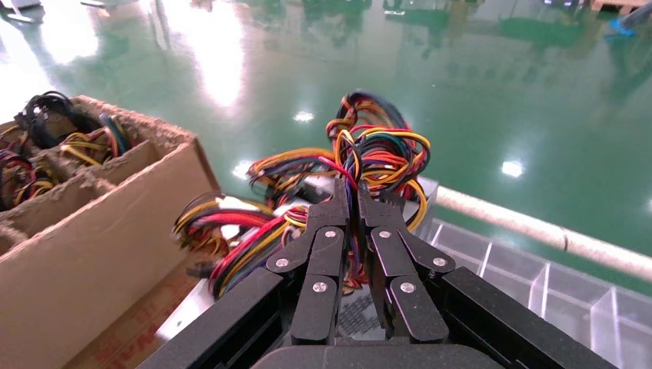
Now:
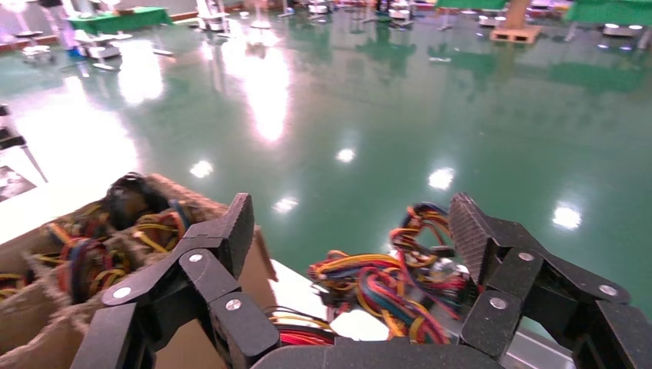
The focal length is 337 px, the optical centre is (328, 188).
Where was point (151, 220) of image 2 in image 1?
[81, 138]
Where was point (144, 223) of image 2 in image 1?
[73, 141]
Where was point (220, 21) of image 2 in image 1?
out of view
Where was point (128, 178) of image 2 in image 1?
[48, 97]
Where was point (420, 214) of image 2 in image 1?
[353, 106]
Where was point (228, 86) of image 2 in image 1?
[173, 41]
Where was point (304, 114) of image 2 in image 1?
[257, 70]
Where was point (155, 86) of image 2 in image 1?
[88, 41]
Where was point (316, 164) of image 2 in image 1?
[271, 119]
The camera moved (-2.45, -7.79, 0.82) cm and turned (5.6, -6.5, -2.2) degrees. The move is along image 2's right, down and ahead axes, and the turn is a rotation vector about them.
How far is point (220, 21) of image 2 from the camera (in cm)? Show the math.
In image 1: out of view, so can't triangulate
Depth by eye: about 521.7 cm
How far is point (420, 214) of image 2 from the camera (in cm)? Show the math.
In image 1: (353, 106)
Lens distortion: small
Corrected for the turn = (353, 106) rotated by (-5.6, 6.5, 2.2) degrees = (394, 141)
Shift in y = 141 - 214 = -73 px
Pixels from centre = 141 - 188 = -47 px
Depth = (focal length * move down - pixels from centre * move ahead) / shift = (337 * (-7.79) - (-47) * 0.82) / (-73) = (-2625.23 - (-38.54)) / (-73) = -2586.69 / (-73) = 35.4 cm
